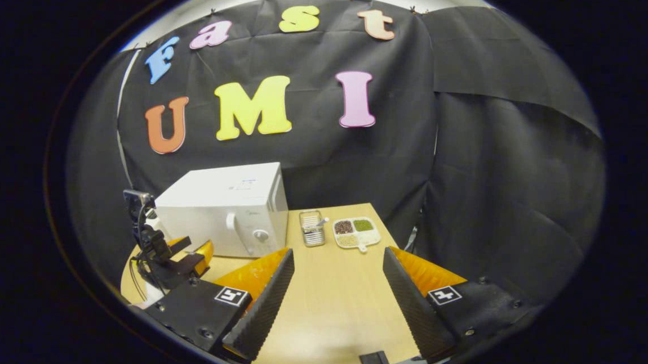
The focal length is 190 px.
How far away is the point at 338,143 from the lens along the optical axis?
79.8cm

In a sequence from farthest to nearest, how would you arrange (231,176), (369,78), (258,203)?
1. (369,78)
2. (231,176)
3. (258,203)

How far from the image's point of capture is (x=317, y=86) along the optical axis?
69.6 cm

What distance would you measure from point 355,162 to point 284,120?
0.404m

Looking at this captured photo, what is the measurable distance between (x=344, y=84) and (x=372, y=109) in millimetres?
187

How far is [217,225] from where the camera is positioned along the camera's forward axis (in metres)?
0.431

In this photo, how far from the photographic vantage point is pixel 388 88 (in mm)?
700

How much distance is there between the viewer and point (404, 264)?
104mm

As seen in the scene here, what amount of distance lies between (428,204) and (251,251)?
3.168ft

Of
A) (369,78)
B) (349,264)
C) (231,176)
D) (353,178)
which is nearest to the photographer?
(349,264)

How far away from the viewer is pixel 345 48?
0.610m

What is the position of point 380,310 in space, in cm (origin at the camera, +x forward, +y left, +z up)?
(31.7, -13.5, -36.4)

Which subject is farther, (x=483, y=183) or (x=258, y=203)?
(x=483, y=183)

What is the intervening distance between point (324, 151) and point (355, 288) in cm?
64.0

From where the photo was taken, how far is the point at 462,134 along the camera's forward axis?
58.7 cm

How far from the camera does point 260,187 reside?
499mm

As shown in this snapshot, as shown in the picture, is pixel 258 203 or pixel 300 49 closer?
pixel 258 203

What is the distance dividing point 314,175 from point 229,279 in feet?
2.560

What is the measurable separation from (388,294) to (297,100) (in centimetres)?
87.8

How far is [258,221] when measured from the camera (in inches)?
17.55

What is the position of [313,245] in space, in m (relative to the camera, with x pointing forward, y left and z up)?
(0.572, 0.039, -0.244)

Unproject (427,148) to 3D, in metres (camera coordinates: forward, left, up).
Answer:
(0.820, -0.548, 0.204)

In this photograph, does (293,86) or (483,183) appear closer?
(483,183)
